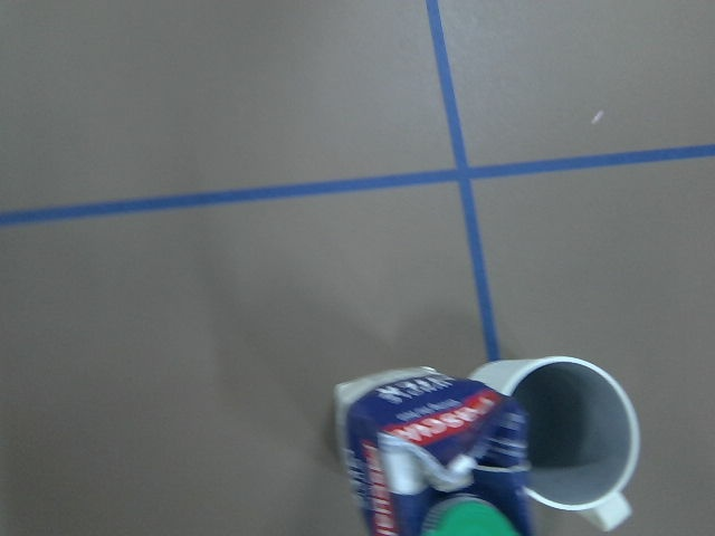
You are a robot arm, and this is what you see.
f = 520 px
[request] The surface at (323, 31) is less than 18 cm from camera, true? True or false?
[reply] False
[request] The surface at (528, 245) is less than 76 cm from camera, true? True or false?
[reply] True
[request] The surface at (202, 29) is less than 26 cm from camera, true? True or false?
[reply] False
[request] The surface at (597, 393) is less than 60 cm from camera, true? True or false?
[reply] True
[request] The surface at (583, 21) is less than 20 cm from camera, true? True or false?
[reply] False
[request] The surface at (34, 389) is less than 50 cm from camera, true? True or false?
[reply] True
